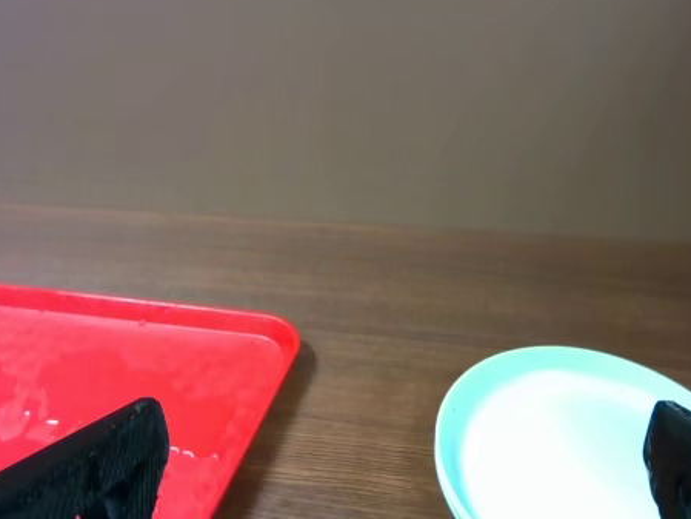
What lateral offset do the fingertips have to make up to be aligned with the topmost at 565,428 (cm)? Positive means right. 10.3
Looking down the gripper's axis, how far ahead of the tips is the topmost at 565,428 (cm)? 17.4
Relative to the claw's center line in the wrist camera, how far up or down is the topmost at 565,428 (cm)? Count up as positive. -17.7
